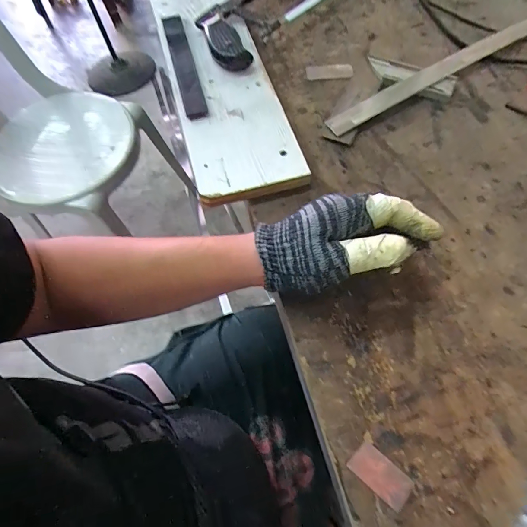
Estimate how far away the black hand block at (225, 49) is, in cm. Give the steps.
Opposite edges: (210, 23), (241, 71)
True size: about 7.7 cm
Apparent size = sqrt((241 - 210)^2 + (71 - 23)^2) = 57 px
Focal length: about 340 px
Depth = focal length * true size / apparent size = 340 * 7.7 / 57 = 45.9 cm
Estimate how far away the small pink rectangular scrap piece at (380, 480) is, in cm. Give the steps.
Opposite edges: (354, 452), (407, 499)
True size: about 5.5 cm
Apparent size = sqrt((407 - 354)^2 + (499 - 452)^2) = 71 px
Depth = focal length * true size / apparent size = 340 * 5.5 / 71 = 26.3 cm
